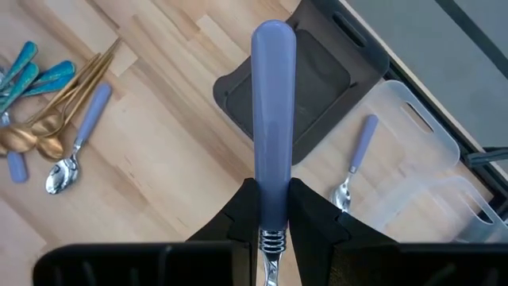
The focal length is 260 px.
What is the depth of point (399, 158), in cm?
39.3
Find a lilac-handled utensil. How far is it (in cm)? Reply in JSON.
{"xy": [64, 173], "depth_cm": 35.0}
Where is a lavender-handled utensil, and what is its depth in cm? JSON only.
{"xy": [274, 39], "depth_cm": 9.4}
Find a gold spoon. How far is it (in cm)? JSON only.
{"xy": [50, 147], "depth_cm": 35.6}
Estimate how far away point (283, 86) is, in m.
0.097
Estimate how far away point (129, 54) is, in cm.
37.3
